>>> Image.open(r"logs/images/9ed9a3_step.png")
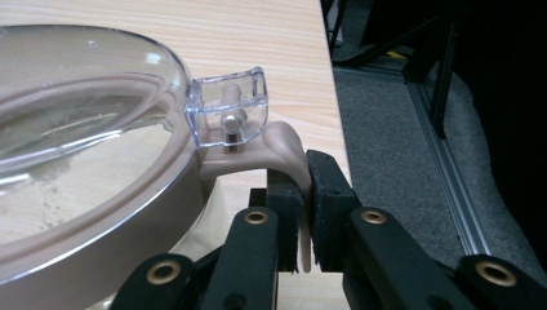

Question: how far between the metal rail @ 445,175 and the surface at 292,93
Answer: ~975 mm

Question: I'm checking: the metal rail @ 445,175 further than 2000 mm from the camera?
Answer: no

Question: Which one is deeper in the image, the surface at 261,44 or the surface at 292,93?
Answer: the surface at 261,44

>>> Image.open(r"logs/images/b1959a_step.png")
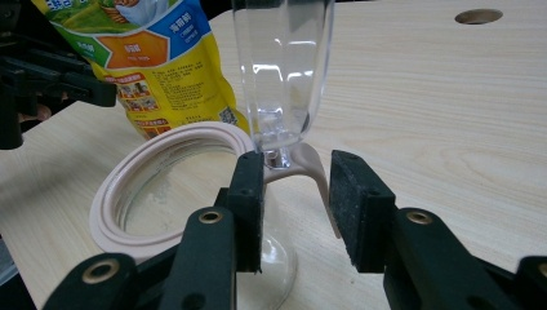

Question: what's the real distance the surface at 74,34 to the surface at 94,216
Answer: ~175 mm

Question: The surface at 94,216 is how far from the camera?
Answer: ~120 mm

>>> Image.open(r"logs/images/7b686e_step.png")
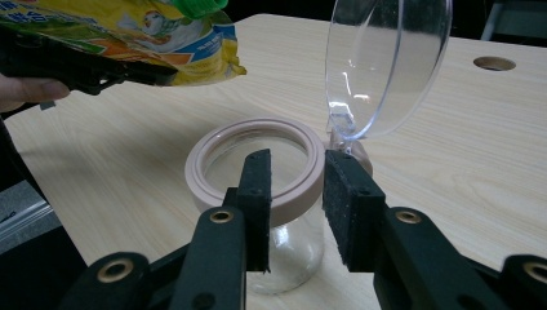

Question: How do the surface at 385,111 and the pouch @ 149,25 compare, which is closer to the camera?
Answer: the surface at 385,111

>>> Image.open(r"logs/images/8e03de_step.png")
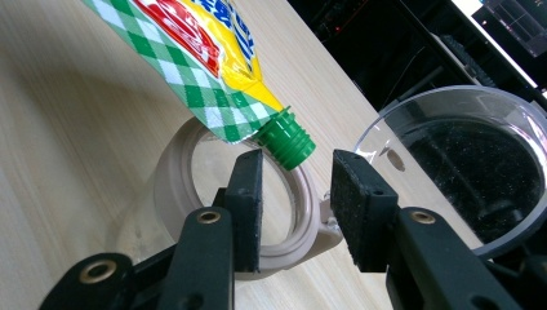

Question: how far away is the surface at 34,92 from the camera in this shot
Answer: ~185 mm

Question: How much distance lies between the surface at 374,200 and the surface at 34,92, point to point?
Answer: ~223 mm

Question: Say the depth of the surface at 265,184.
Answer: ~265 mm

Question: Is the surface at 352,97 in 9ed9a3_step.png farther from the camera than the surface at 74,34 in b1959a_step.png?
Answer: yes

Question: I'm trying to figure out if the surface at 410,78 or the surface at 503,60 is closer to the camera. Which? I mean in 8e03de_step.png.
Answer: the surface at 503,60

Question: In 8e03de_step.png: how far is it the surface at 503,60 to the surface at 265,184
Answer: ~1661 mm

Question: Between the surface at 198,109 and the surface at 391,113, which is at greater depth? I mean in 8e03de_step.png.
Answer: the surface at 391,113

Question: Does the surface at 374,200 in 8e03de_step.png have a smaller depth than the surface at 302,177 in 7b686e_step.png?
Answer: yes

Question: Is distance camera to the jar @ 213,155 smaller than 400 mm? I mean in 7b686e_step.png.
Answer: yes

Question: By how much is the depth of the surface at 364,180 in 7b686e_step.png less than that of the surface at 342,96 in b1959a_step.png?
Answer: 220 mm

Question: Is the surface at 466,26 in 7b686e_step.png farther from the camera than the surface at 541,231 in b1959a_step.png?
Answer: yes

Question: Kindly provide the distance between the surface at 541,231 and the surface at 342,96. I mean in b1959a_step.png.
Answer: ~196 mm

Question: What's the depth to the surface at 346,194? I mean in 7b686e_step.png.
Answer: ~80 mm

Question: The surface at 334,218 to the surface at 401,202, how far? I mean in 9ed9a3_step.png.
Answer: ~941 mm

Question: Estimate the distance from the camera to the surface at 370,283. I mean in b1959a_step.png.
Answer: ~160 mm

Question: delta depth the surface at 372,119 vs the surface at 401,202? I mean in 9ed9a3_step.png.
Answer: ~206 mm

